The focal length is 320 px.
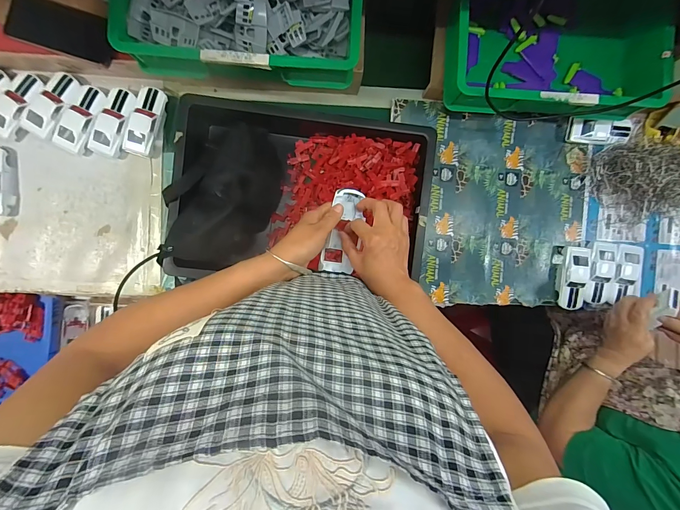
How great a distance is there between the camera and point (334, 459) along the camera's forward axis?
0.17m

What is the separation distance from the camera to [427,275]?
0.68m

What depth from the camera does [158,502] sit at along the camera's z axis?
139mm

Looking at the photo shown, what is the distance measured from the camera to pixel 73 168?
0.63 m

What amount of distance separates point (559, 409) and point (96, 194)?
40.00 inches

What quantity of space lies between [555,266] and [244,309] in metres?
0.69

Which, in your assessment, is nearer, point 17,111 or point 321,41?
point 321,41

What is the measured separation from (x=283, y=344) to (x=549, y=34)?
727 mm

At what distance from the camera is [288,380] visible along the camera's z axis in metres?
0.18

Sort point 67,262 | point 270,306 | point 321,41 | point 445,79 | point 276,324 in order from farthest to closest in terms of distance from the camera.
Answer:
1. point 67,262
2. point 445,79
3. point 321,41
4. point 270,306
5. point 276,324

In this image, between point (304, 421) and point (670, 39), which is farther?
point (670, 39)

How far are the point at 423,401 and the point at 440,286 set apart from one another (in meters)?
0.50

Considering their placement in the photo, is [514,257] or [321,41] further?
[514,257]

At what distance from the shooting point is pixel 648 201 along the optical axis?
664 millimetres

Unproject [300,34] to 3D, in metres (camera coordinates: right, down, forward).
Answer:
(-0.059, -0.326, 0.474)

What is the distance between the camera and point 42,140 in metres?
0.61

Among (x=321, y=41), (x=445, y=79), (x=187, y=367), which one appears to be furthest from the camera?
(x=445, y=79)

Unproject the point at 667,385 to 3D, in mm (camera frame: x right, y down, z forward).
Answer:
(649, 258, 634)

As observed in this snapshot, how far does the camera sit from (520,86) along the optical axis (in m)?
0.59

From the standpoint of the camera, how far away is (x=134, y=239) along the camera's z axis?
25.20 inches

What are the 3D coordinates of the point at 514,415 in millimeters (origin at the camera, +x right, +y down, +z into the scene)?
(198, 183, 365)

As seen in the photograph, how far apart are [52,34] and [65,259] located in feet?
1.37

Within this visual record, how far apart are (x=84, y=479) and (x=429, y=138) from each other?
58.1 cm
